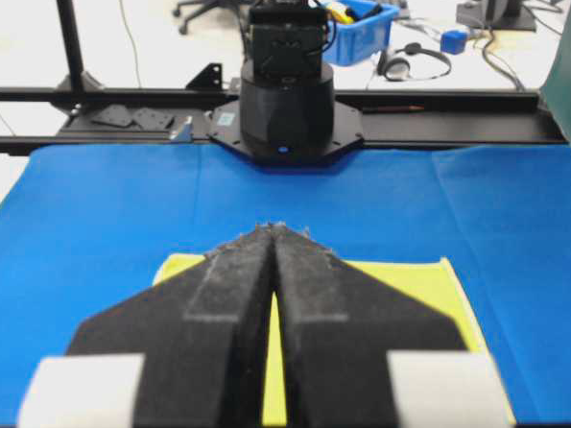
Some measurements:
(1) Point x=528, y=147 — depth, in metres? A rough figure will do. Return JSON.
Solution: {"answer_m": 0.85}
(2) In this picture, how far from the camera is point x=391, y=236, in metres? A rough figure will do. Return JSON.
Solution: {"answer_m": 0.67}
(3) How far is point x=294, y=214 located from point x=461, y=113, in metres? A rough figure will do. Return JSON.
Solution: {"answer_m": 0.38}
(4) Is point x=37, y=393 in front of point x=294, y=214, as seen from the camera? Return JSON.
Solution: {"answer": true}
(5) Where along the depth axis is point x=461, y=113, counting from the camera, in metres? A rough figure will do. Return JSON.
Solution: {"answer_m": 0.94}
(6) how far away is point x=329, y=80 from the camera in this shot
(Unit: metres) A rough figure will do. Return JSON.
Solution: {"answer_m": 0.76}
